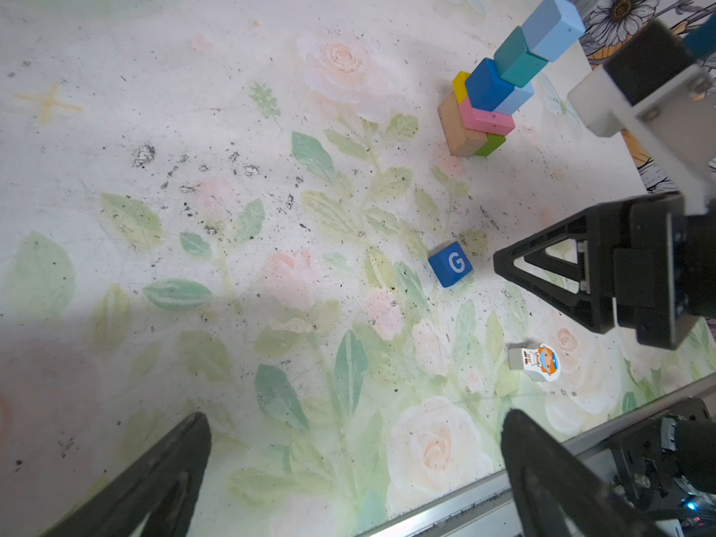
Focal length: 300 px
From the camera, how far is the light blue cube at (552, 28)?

23.9 centimeters

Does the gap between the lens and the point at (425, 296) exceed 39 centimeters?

No

